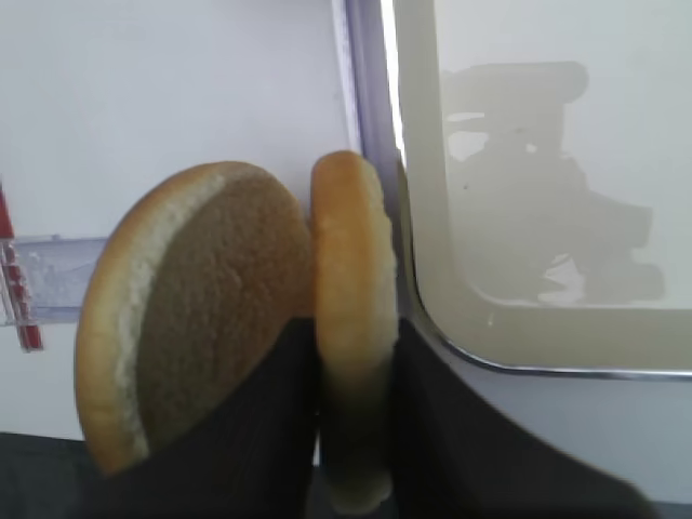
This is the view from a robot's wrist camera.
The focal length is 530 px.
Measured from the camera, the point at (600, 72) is 6.0 inches away.
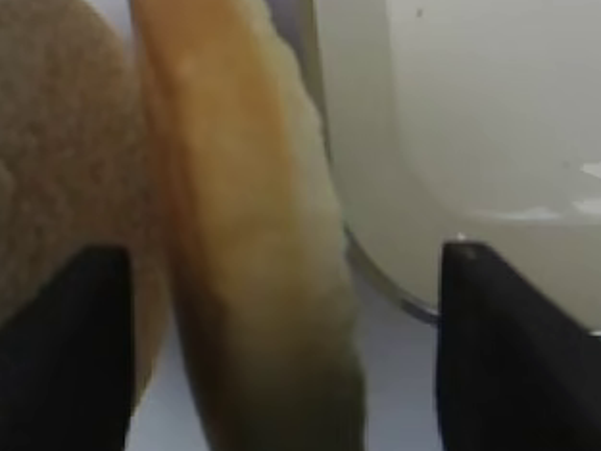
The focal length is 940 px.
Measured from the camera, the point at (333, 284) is 4.2 inches away.
